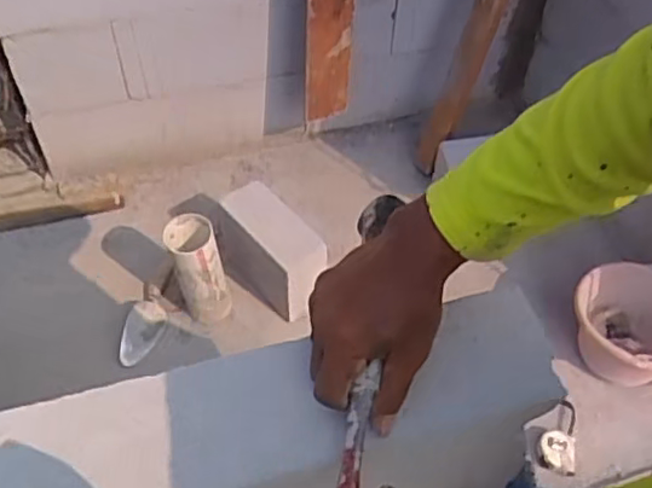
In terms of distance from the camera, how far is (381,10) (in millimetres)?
1538

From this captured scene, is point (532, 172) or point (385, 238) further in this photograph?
point (385, 238)

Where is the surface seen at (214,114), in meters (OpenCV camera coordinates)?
(-0.254, -0.298, 1.676)

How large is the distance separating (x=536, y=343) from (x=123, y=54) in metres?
1.230

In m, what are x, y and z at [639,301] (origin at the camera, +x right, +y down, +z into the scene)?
(0.606, 0.111, 1.395)

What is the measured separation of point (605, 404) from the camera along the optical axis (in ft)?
4.679

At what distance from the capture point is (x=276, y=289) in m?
1.452

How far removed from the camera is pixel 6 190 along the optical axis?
1.760m

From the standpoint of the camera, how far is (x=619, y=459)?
137.7 centimetres

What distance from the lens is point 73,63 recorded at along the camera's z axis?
5.041ft

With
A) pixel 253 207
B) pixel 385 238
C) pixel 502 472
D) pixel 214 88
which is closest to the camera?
pixel 385 238

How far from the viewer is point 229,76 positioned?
1.589 meters

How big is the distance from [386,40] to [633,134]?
126.5cm

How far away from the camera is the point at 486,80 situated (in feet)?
6.035

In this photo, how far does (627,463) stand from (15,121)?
1471 millimetres

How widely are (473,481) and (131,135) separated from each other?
50.22 inches

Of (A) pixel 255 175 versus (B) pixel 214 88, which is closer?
(B) pixel 214 88

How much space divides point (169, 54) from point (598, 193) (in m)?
1.252

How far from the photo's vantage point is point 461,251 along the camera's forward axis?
467 mm

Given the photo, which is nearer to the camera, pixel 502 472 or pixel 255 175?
pixel 502 472

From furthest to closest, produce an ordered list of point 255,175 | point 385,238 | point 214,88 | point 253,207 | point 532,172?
point 255,175 → point 214,88 → point 253,207 → point 385,238 → point 532,172

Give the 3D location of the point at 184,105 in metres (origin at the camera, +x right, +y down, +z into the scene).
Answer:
(-0.316, -0.310, 1.639)

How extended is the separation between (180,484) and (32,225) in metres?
1.353
